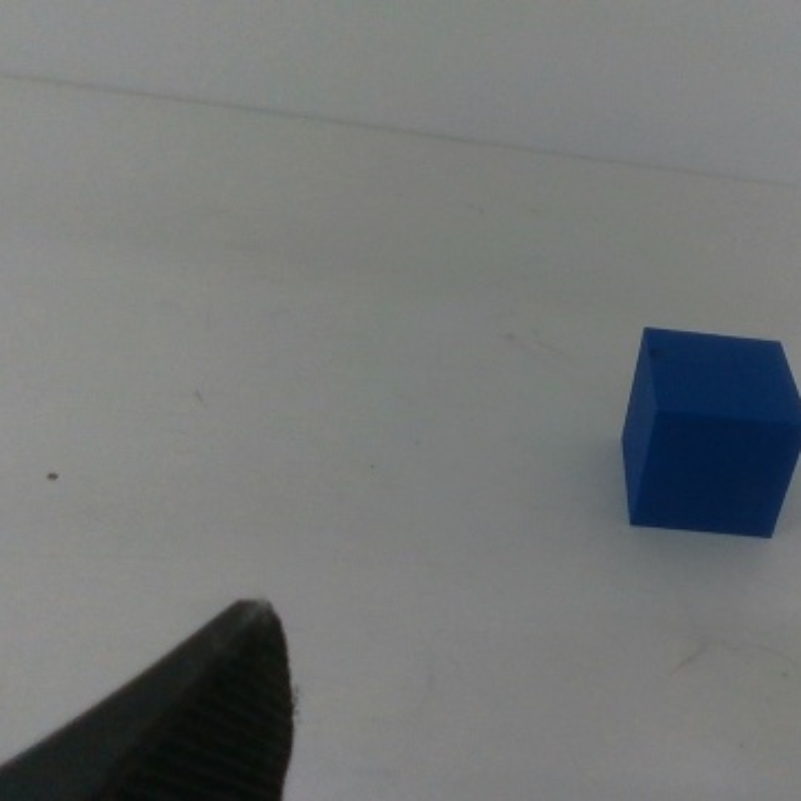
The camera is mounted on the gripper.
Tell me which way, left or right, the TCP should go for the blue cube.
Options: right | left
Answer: right
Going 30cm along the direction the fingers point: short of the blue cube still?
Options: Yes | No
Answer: No
